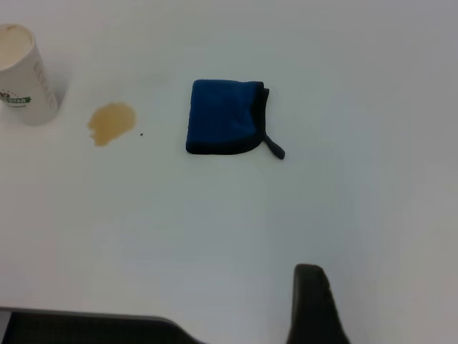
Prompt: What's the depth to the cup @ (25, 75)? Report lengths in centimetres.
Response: It's 53.3 centimetres away.

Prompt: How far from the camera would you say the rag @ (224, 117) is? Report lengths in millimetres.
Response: About 596 millimetres from the camera.

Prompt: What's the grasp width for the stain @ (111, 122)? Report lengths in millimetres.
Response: 68 millimetres or so.

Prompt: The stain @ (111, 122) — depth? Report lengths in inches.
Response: The depth is 24.0 inches.

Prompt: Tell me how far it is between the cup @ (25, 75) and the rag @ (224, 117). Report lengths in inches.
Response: roughly 9.9 inches

